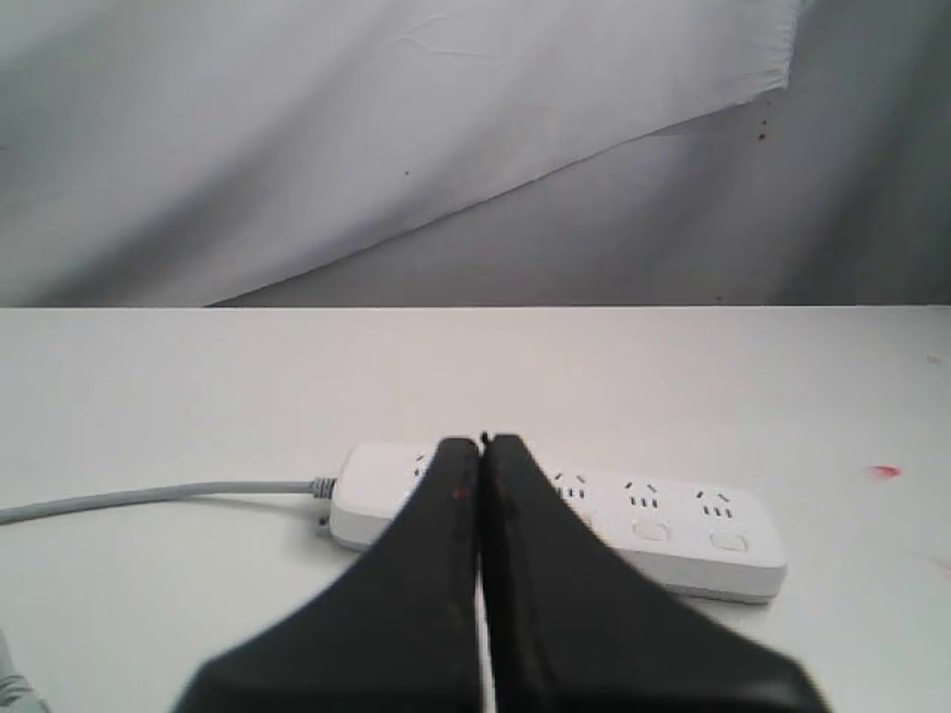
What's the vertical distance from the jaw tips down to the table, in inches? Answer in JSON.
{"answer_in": 8.1}
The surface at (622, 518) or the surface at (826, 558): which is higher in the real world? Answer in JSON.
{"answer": "surface at (622, 518)"}
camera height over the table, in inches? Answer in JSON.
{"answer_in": 11.2}
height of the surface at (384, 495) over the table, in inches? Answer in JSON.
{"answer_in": 1.1}
